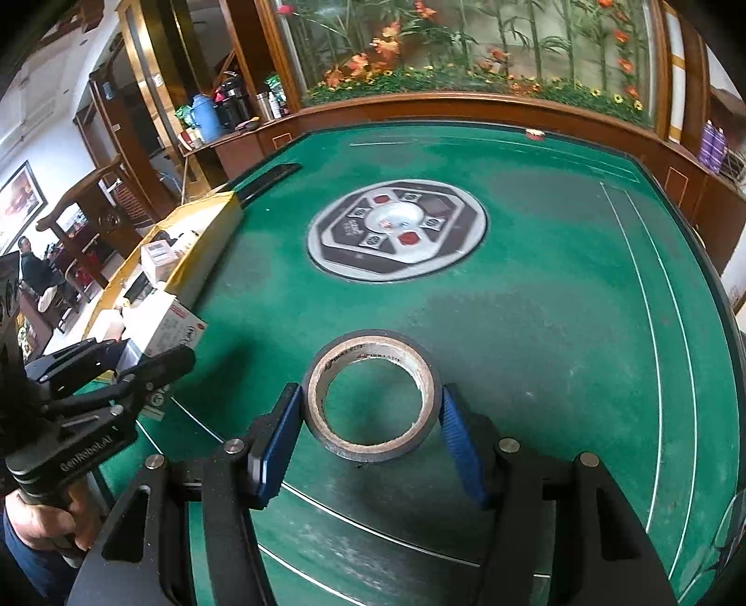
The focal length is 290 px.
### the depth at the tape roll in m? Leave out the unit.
0.125

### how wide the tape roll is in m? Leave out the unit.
0.056

